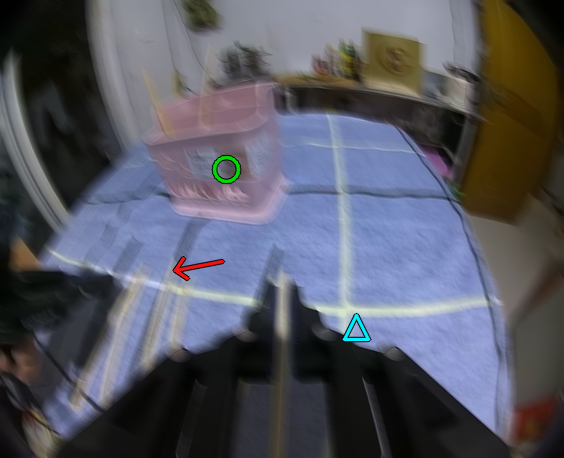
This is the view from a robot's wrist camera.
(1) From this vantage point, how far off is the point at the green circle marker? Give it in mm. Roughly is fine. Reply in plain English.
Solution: Seen from the camera, the point at the green circle marker lies at a depth of 203 millimeters.
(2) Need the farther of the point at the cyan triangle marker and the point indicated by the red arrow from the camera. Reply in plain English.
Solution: From the camera's viewpoint, the farther of the point at the cyan triangle marker and the point indicated by the red arrow is the point indicated by the red arrow.
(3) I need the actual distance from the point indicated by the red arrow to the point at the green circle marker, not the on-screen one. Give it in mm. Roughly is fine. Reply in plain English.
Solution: The point indicated by the red arrow and the point at the green circle marker sit about 115 millimeters from each other.
